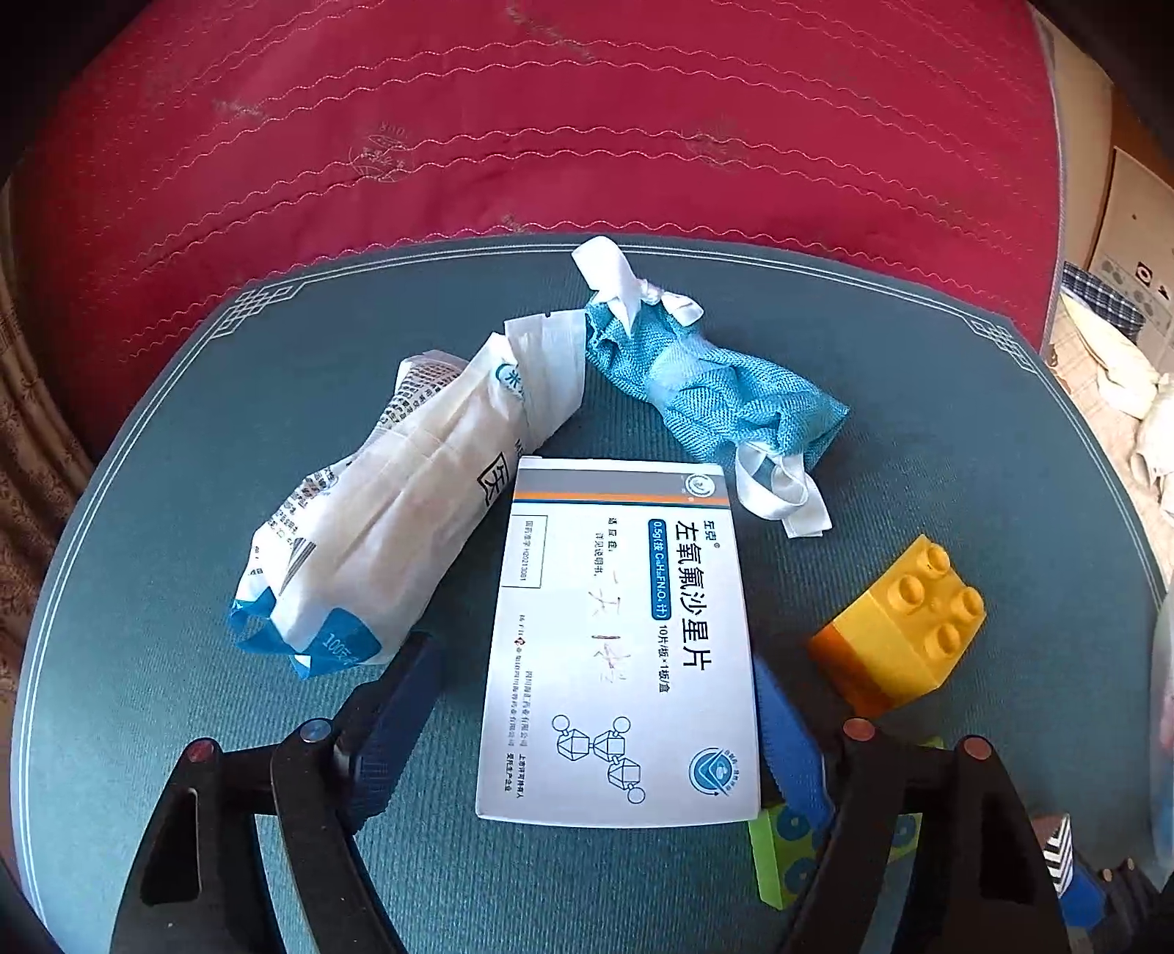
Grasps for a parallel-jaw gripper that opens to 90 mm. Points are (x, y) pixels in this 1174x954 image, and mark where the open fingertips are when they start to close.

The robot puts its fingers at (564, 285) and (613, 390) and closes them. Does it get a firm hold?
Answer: Yes

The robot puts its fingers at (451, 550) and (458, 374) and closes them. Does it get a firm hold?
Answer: No

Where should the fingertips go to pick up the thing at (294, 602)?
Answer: [[386, 396], [572, 463]]

